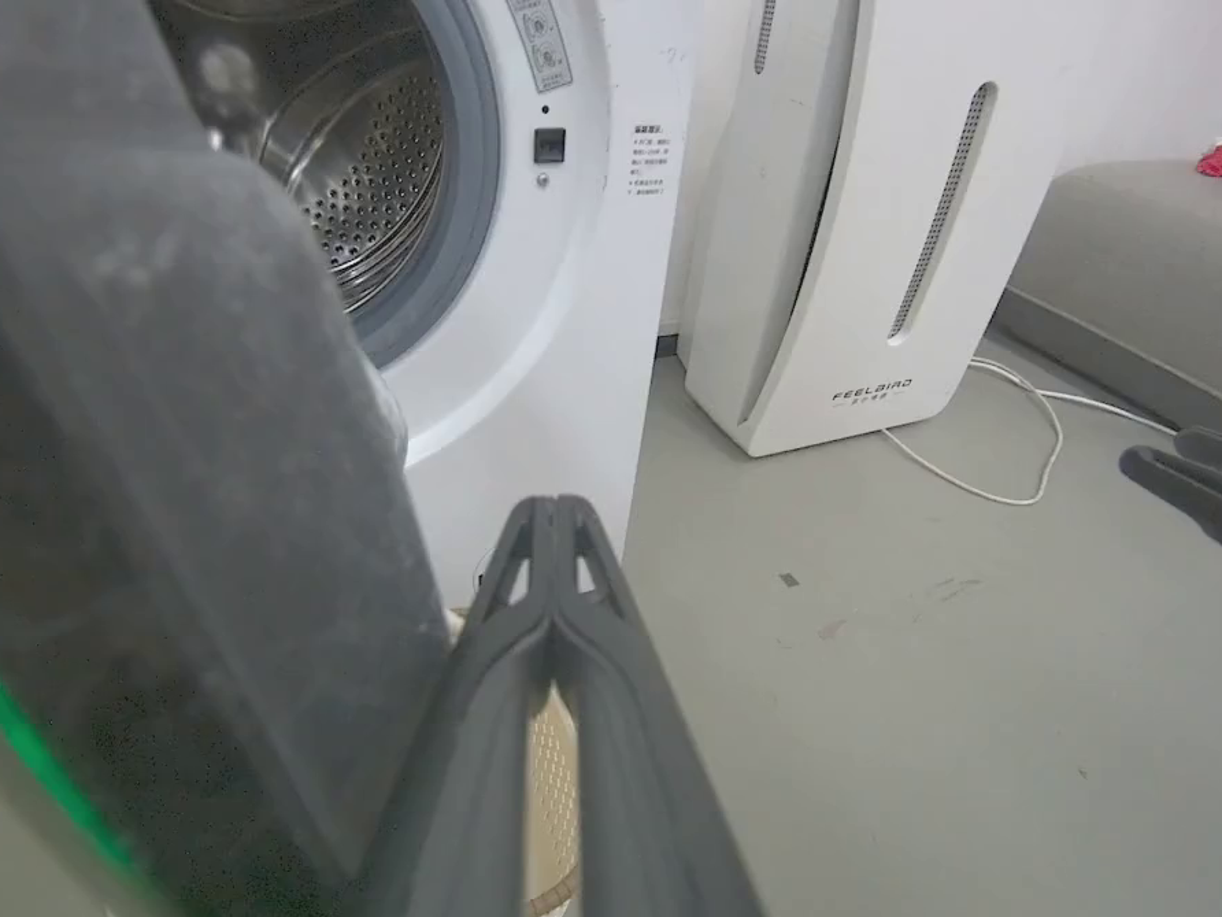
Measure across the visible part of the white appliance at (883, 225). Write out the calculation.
True size: about 41.6 cm
Edge pixels: (710, 194), (1018, 250)
Size in pixels = sqrt((1018 - 710)^2 + (250 - 194)^2) = 313 px
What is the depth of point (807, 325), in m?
0.84
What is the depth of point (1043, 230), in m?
1.22
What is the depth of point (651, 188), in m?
0.47
